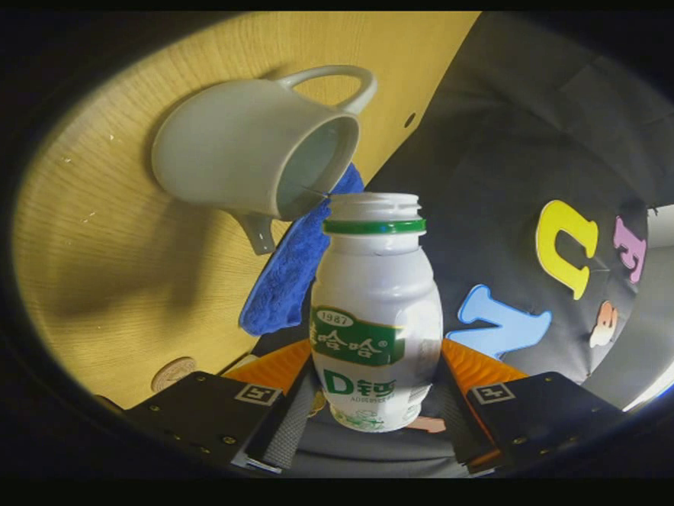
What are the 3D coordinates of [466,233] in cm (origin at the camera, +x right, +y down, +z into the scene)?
(31.1, -5.8, 49.6)

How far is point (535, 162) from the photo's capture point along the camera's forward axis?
0.42m

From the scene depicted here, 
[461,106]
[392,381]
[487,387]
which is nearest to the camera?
[487,387]

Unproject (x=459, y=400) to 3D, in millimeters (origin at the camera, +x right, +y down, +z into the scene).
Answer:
(48, 68, 63)

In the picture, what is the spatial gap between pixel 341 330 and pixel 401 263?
37 millimetres

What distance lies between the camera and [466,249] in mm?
490

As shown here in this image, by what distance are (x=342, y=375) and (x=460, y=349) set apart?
0.07m

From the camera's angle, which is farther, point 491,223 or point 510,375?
point 491,223

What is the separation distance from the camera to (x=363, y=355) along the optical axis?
0.273ft

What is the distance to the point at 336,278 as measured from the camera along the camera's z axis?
3.43 inches

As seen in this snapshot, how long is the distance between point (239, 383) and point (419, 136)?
688 mm

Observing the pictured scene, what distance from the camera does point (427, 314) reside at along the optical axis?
86 mm

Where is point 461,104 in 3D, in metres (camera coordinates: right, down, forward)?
(0.350, -0.517, 0.452)

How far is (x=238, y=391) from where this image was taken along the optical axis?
0.07m

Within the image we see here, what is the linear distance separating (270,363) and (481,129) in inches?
29.54

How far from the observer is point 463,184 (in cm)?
50.8

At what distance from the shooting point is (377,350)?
0.266 feet

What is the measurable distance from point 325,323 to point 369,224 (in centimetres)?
4.7

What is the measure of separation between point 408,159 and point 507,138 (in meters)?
0.35

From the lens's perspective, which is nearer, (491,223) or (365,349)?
(365,349)

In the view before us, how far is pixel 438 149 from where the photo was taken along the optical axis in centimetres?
52.7

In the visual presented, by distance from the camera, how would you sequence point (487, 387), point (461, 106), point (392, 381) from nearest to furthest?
1. point (487, 387)
2. point (392, 381)
3. point (461, 106)

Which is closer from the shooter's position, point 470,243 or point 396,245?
point 396,245
